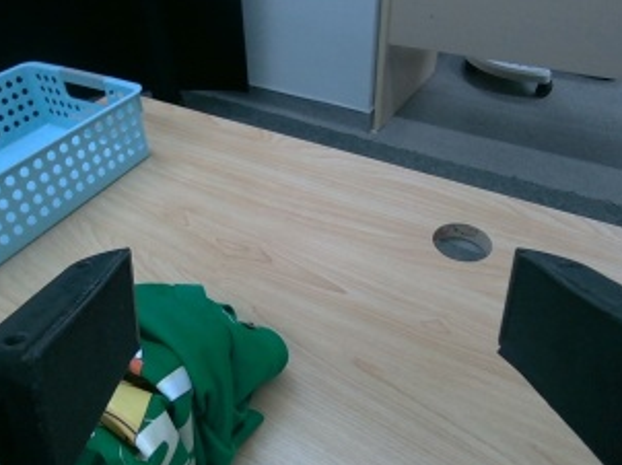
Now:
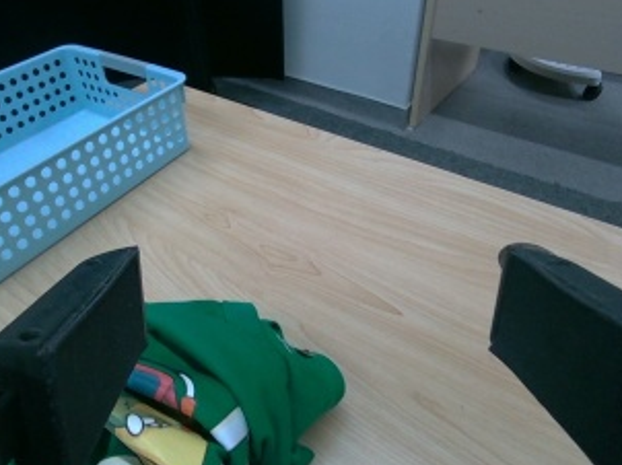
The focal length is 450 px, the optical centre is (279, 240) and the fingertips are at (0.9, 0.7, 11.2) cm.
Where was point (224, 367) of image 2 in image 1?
[170, 334]
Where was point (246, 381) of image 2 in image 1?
[189, 345]
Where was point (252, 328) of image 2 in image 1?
[199, 304]
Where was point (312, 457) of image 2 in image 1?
[261, 420]
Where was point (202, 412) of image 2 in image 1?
[149, 370]
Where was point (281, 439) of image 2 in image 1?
[223, 394]
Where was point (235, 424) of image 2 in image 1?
[179, 380]
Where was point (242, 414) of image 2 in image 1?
[185, 371]
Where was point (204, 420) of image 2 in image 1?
[150, 376]
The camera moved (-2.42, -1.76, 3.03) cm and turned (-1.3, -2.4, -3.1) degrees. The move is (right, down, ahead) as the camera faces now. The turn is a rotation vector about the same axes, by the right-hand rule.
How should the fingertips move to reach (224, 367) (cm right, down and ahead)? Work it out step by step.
Match in image 1: (170, 334)
Lens distortion: small
With the camera's turn undone = (170, 334) rotated by (1.3, 2.4, 3.1) degrees = (186, 317)
Disparity in y = 317 - 367 = -50 px
Pixels from centre = 317 - 240 = 77 px
Depth = (focal length · move down - pixels from centre · move ahead) / disparity = (450 · (-1.76) - 77 · 3.03) / (-50) = (-792 - 233.31) / (-50) = -1025.31 / (-50) = 20.5 cm
Right of the camera = (x - centre x) · depth / focal length = (224 - 279) · 20.5 / 450 = -2.5 cm
Down from the camera = (y - centre y) · depth / focal length = (367 - 240) · 20.5 / 450 = 5.8 cm
From the fingertips = (right, down, depth) - fingertips = (-2.5, 5.8, 20.5) - (0.9, 0.7, 11.2) = (-3.4, 5.1, 9.3) cm
Between the fingers? no
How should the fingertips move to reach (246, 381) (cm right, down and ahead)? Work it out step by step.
Match in image 1: (189, 345)
Lens distortion: small
With the camera's turn undone = (189, 345) rotated by (1.3, 2.4, 3.1) degrees = (204, 329)
Disparity in y = 329 - 381 = -52 px
Pixels from centre = 329 - 240 = 89 px
Depth = (focal length · move down - pixels from centre · move ahead) / disparity = (450 · (-1.76) - 89 · 3.03) / (-52) = (-792 - 269.67) / (-52) = -1061.67 / (-52) = 20.4 cm
Right of the camera = (x - centre x) · depth / focal length = (246 - 279) · 20.4 / 450 = -1.5 cm
Down from the camera = (y - centre y) · depth / focal length = (381 - 240) · 20.4 / 450 = 6.4 cm
From the fingertips = (right, down, depth) - fingertips = (-1.5, 6.4, 20.4) - (0.9, 0.7, 11.2) = (-2.4, 5.7, 9.2) cm
Between the fingers? no
